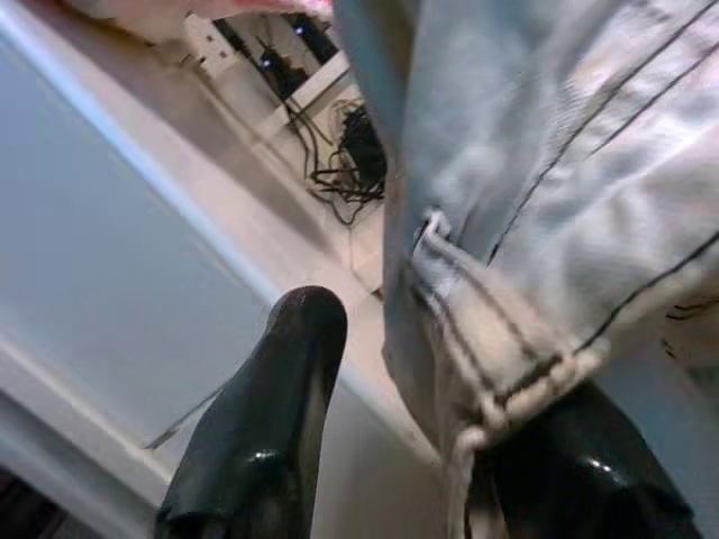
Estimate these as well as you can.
Report the point-to-point distance between the point at [478, 444] and the point at [540, 280]. (in inches) Roughly is fine. Leave out the unit.
1
Measure the point at [198, 440] to the point at [679, 285], straight line. (in inches) Roughly is fine. Leave out the unit.
3
Taking 2 in as the threshold, is the point at [478, 444] beyond it from the camera?
Yes
quick q: the point at [609, 297] under 1 in from the cam?
No
Can you tell how far the point at [679, 285] is from the camera? (in inches) Roughly is fine. Leave out the unit.
2
